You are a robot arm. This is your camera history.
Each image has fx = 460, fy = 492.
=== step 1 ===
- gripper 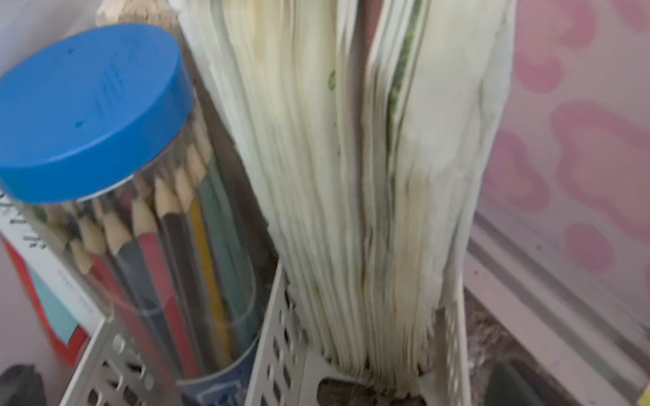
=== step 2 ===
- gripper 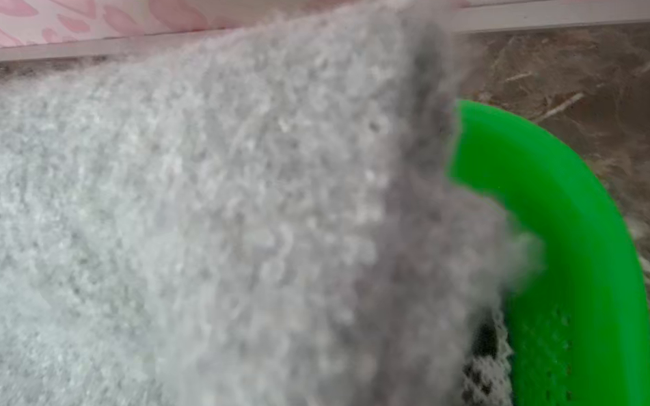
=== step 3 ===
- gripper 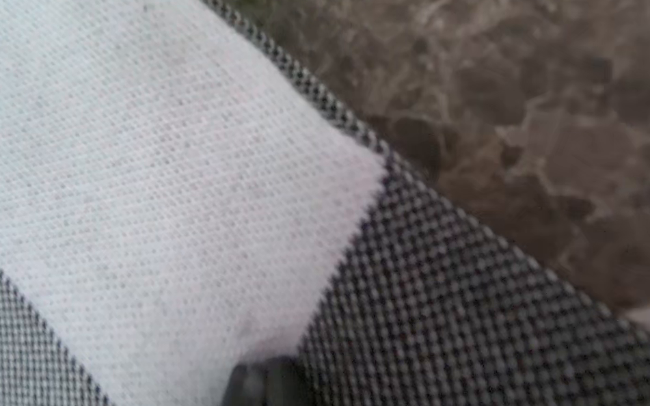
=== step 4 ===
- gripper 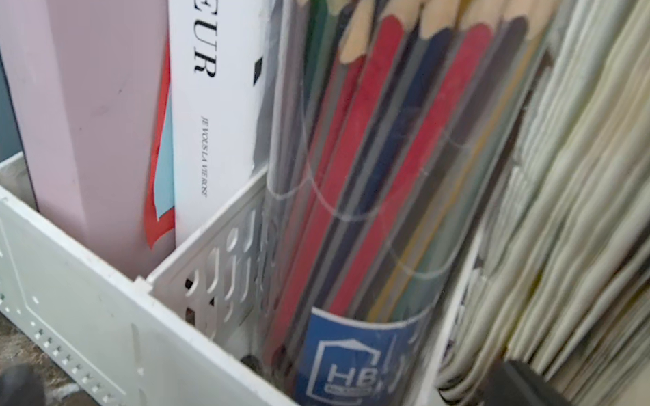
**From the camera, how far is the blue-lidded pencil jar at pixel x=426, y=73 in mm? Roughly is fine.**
101 millimetres.

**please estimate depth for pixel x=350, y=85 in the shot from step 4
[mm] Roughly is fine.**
107 millimetres.

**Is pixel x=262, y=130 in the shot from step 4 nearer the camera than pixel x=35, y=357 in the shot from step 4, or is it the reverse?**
Pixel x=262, y=130 in the shot from step 4.

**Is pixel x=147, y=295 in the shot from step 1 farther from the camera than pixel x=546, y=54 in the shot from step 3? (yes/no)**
Yes.

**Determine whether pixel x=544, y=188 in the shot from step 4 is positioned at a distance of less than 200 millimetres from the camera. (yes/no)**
Yes.

